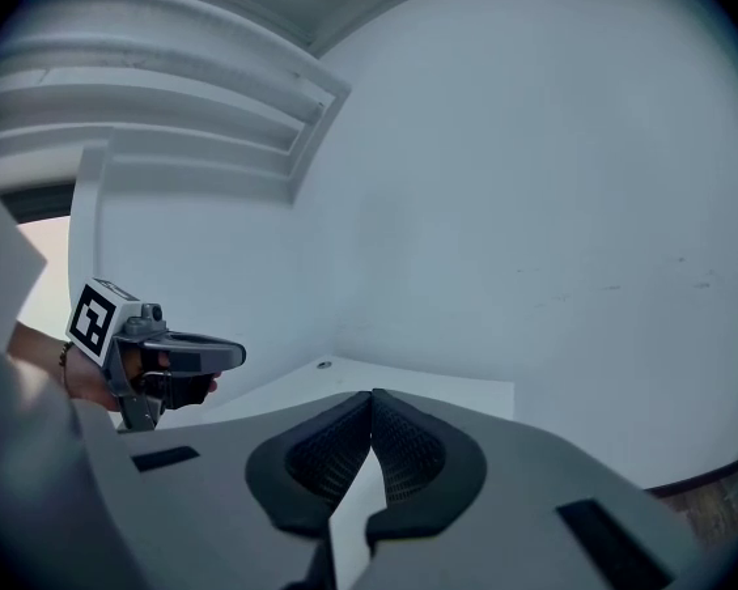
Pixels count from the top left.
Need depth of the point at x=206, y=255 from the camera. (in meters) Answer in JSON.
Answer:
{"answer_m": 0.725}
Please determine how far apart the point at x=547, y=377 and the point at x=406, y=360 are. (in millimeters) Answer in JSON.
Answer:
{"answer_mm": 511}
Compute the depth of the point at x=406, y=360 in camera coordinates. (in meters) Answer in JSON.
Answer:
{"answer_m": 0.773}
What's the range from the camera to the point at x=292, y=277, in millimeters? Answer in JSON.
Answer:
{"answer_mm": 1061}
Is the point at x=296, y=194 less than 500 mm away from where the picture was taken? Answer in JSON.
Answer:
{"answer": false}
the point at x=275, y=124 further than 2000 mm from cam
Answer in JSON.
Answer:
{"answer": false}
